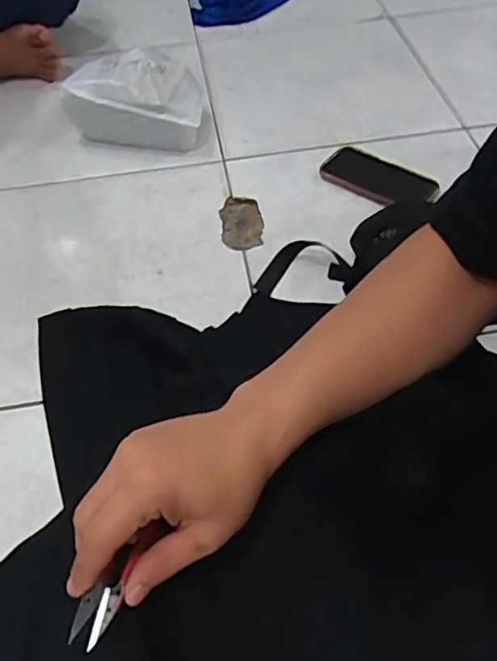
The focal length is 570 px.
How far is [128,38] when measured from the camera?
1.069 meters

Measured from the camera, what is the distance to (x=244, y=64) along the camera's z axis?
1032mm

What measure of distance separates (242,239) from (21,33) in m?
0.536

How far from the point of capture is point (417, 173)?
83.4 centimetres

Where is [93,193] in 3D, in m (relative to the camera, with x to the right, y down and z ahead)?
(-0.230, -0.203, 0.840)

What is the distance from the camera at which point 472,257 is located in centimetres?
41.3

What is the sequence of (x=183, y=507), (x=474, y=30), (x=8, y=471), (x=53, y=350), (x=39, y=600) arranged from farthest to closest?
(x=474, y=30), (x=53, y=350), (x=8, y=471), (x=39, y=600), (x=183, y=507)

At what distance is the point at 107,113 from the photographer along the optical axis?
0.868m

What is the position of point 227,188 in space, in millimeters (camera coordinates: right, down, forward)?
(-32, -212, 847)

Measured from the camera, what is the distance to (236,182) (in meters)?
0.854

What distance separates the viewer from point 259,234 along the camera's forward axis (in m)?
0.793

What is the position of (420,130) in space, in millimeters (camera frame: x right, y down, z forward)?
(275, -321, 917)

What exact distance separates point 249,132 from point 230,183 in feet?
0.409

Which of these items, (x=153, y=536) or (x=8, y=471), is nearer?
(x=153, y=536)

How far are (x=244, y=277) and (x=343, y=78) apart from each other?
489mm

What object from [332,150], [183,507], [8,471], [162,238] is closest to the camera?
[183,507]

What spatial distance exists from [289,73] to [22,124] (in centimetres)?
46.8

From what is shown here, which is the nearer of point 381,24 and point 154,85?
point 154,85

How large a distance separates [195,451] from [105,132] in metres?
0.717

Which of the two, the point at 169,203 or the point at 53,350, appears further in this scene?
the point at 169,203

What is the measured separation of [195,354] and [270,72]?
62.1 centimetres

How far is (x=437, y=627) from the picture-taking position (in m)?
0.358

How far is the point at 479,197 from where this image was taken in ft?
1.323
